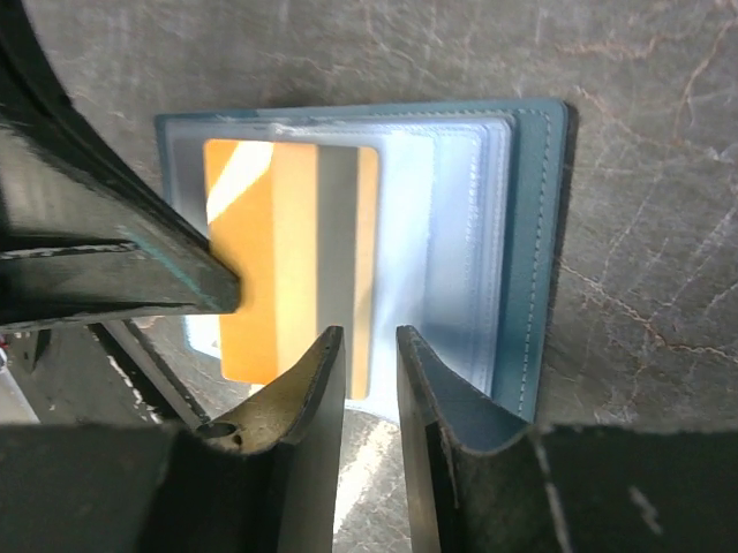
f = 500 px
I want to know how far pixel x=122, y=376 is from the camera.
11.3 inches.

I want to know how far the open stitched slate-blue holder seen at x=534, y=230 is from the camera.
5.2 inches.

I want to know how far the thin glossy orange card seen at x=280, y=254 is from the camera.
6.3 inches.

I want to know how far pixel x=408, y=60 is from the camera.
6.0 inches.

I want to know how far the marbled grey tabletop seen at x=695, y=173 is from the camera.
4.4 inches.

